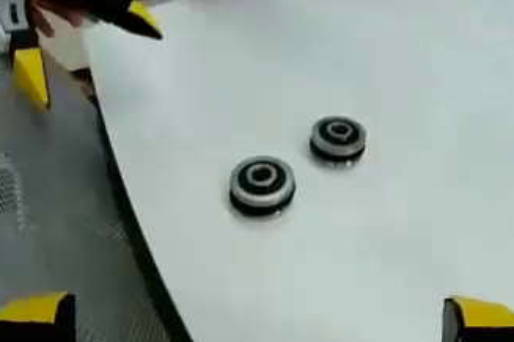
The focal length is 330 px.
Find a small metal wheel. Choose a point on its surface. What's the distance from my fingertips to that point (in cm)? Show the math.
Where the fingertips would meet: at (270, 285), depth ≈ 12.5 cm
Small metal wheel: at (261, 184), depth ≈ 20.8 cm
Ahead = object depth − fingertip depth = 20.8 − 12.5 = 8.3 cm
Right of the fingertips ≈ -0.3 cm
Down from the fingertips ≈ -3.0 cm
Straight-line distance = √(ahead² + right² + down²) = √(8.3² + (-0.3)² + (-3.0)²) = 8.8 cm
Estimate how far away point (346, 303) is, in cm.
16.0
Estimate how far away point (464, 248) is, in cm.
17.3
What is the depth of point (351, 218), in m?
0.20
